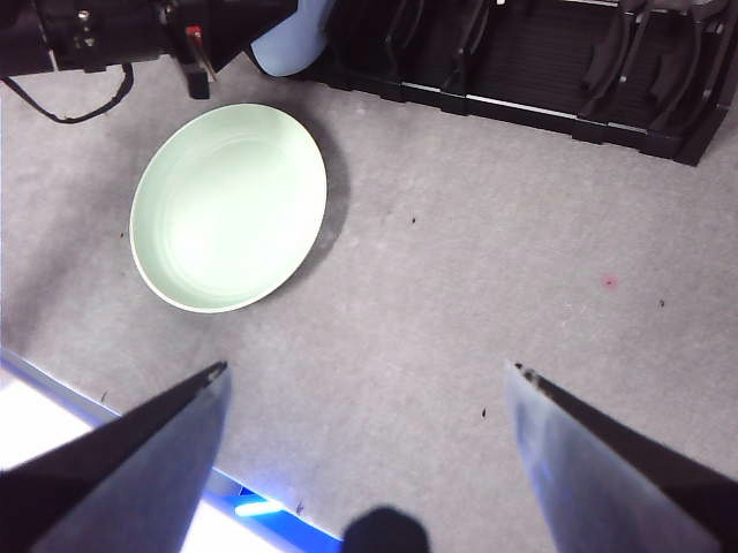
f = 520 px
Operator: Along the direction of approach, how far does the green plate at pixel column 228, row 202 lie ahead of the tips? Say it as you would aloud.
Robot: thirty-seven centimetres
Operator: Test item: indicate whether the green plate at pixel column 228, row 202 is located left or right of the gripper.
Robot: left
